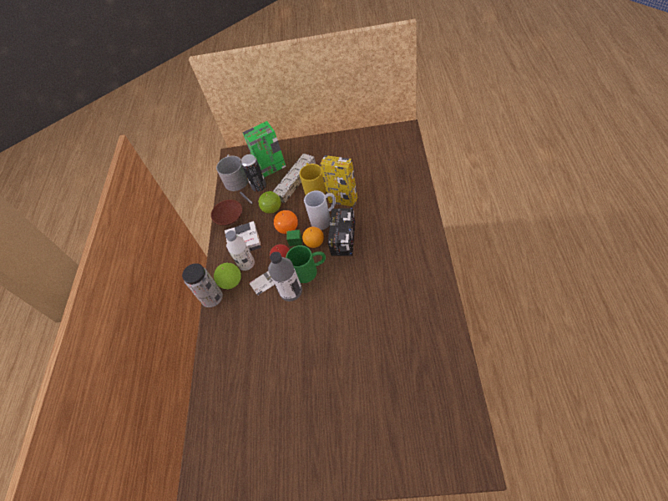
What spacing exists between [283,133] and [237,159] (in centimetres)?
31.2

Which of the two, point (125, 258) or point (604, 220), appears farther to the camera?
point (604, 220)

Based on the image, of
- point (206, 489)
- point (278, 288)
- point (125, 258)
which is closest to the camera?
point (206, 489)

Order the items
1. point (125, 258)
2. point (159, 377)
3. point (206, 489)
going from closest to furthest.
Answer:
point (206, 489), point (125, 258), point (159, 377)

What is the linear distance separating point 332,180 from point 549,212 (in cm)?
147.8

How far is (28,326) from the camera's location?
2.443 meters

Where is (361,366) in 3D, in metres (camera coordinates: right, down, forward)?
(0.073, 0.302, 1.186)

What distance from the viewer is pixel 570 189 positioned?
2439 mm

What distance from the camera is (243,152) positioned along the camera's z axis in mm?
1717

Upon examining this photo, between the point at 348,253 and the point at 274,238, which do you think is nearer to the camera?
the point at 348,253

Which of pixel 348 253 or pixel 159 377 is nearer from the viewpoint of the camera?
pixel 348 253

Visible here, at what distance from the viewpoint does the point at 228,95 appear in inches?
65.97

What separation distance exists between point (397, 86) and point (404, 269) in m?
0.746

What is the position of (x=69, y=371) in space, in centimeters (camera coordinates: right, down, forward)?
(-71.3, 32.8, 123.4)

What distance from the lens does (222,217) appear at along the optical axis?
154.2 centimetres

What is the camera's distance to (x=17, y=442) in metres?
2.088

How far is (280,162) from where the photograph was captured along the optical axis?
161.5cm

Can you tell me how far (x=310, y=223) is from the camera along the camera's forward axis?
1.479m

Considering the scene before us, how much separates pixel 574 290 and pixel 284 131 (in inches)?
58.96

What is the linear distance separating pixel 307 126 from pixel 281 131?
106 millimetres

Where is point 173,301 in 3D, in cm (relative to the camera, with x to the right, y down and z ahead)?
(-66.9, 21.0, 190.5)

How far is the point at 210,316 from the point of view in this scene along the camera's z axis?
4.387 feet

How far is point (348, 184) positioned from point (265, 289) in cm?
40.6
